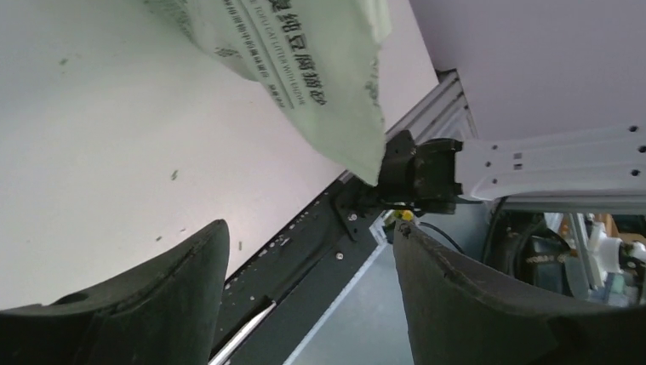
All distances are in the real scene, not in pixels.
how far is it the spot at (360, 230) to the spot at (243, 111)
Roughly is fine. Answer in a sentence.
The vector from the spot at (360, 230) to the spot at (243, 111) has a length of 223 mm.

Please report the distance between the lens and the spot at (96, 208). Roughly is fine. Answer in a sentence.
In camera coordinates, the spot at (96, 208) has a depth of 298 mm.

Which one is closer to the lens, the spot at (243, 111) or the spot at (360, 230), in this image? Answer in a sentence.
The nearer to the camera, of the spot at (243, 111) and the spot at (360, 230), is the spot at (243, 111).

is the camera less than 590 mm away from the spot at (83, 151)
Yes

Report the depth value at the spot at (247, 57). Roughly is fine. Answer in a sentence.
The depth of the spot at (247, 57) is 205 mm.

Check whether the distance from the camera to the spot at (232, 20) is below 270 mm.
Yes

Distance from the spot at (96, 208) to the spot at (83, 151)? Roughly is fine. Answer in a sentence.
Measured in 3D, the distance from the spot at (83, 151) to the spot at (96, 208) is 47 mm.

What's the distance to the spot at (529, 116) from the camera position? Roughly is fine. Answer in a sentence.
From the lens, the spot at (529, 116) is about 666 mm away.

